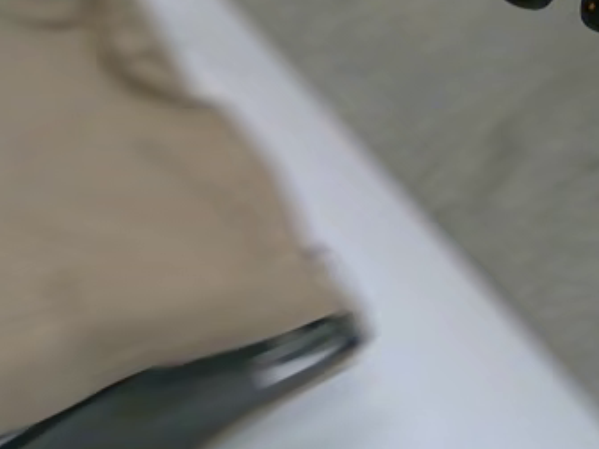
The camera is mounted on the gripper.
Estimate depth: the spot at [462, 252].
I'd say 25.4 in.
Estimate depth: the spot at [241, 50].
I'd say 30.4 in.
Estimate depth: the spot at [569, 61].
I'd say 23.2 in.
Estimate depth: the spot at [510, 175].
I'd say 24.4 in.
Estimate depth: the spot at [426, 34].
I'd say 25.9 in.
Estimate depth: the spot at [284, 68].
I'd say 29.5 in.
